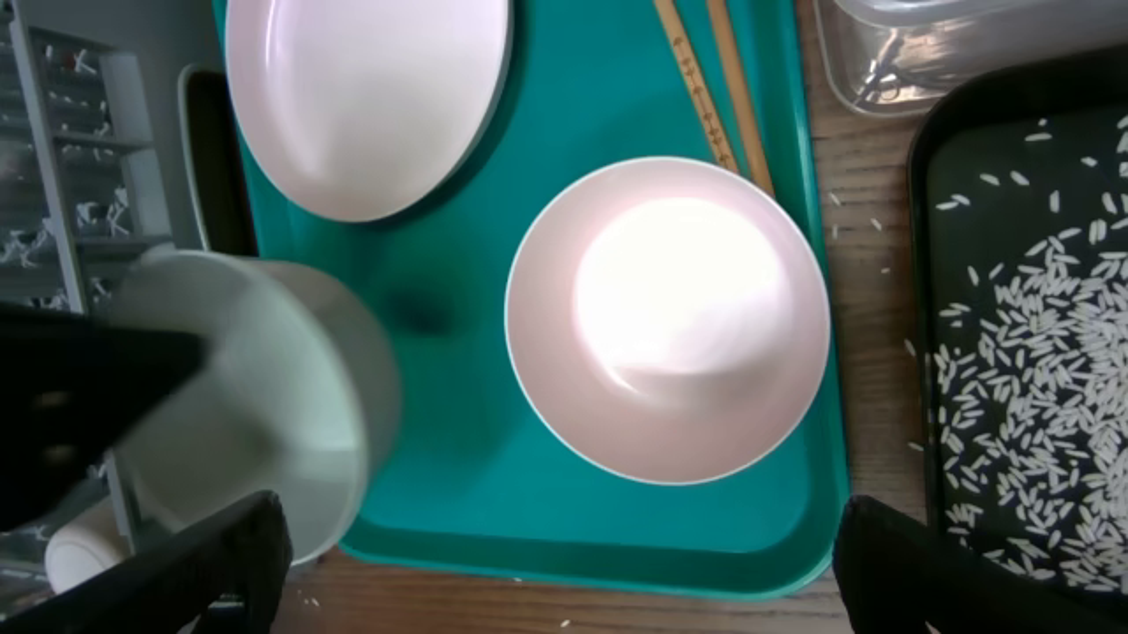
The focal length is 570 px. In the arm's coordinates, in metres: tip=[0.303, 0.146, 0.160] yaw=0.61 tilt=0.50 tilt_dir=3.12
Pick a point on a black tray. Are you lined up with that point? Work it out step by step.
Black tray: pixel (1070, 90)
Spot straight below the gripper: (715, 351)
Gap right in the picture ≈ 0.107 m
Gap up in the picture ≈ 0.094 m
Picture right, in the arm's axes = (cos(yaw), sin(yaw)) = (cos(0.61), sin(0.61)) = (0.820, 0.573)
Picture up, in the arm's axes = (-sin(yaw), cos(yaw)) = (-0.573, 0.820)
Move = gap right × picture right + gap up × picture up = 0.107 × (0.820, 0.573) + 0.094 × (-0.573, 0.820) = (0.034, 0.138) m
Target = tip + move = (0.303, 0.146) + (0.034, 0.138) = (0.337, 0.284) m
Distance to move = √(0.034² + 0.138²) = 0.142 m
Lined up (within 0.02 m)? 0.142 ≥ 0.02, so no
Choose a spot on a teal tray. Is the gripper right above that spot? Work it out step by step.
Teal tray: pixel (487, 504)
Spot straight below the gripper: (715, 351)
Gap right in the picture ≈ -0.116 m
Gap up in the picture ≈ -0.096 m
Picture right, in the arm's axes = (cos(yaw), sin(yaw)) = (cos(0.61), sin(0.61)) = (0.820, 0.573)
Picture up, in the arm's axes = (-sin(yaw), cos(yaw)) = (-0.573, 0.820)
Move = gap right × picture right + gap up × picture up = -0.116 × (0.820, 0.573) + (-0.096) × (-0.573, 0.820) = (-0.040, -0.145) m
Target = tip + move = (0.303, 0.146) + (-0.040, -0.145) = (0.263, 0.001) m
Distance to move = √((-0.040)² + (-0.145)²) = 0.150 m
Lined up (within 0.02 m)? 0.150 ≥ 0.02, so no
